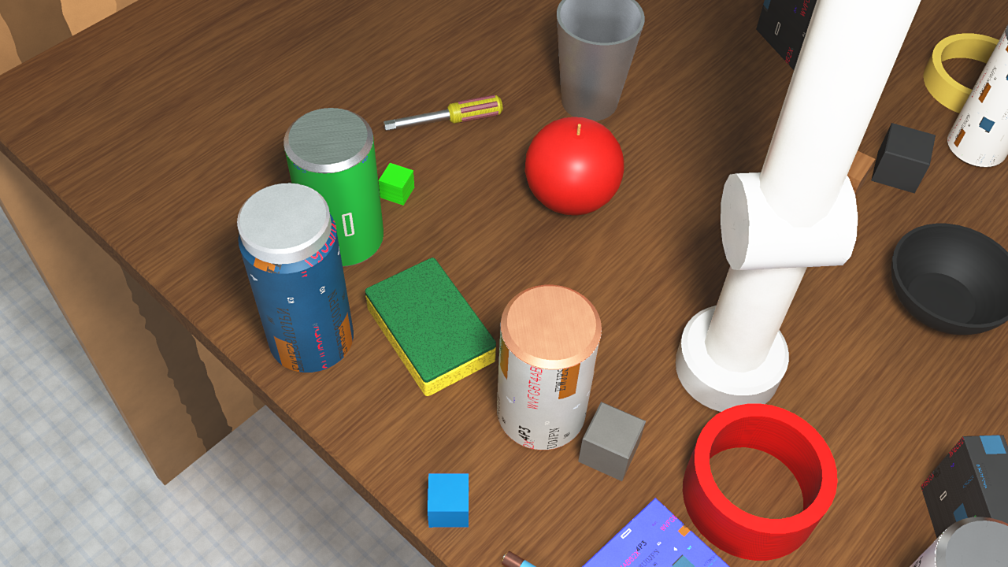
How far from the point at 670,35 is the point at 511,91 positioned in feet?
0.590

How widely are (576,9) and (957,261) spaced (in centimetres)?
38.8

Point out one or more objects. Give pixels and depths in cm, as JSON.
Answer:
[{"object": "jar", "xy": [296, 276], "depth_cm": 67.0}, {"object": "block", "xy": [903, 157], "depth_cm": 87.1}]

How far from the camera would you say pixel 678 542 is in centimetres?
67.3

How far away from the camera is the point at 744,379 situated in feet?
2.430

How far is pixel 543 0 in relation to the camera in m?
1.039

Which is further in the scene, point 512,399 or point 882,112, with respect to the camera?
point 882,112

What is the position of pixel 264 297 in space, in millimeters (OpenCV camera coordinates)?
(-164, 9, 696)

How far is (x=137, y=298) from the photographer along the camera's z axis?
1.286 m

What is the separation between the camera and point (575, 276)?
2.739 ft

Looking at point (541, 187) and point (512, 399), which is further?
point (541, 187)

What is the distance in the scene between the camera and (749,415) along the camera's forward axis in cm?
70.8

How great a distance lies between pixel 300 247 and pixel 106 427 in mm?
1152

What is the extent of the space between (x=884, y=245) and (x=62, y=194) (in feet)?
2.305

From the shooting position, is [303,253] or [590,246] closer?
[303,253]

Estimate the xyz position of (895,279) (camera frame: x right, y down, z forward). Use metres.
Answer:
(0.306, -0.003, 0.794)

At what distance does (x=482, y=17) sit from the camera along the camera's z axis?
1.020 metres

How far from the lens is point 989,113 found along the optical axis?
2.850 ft
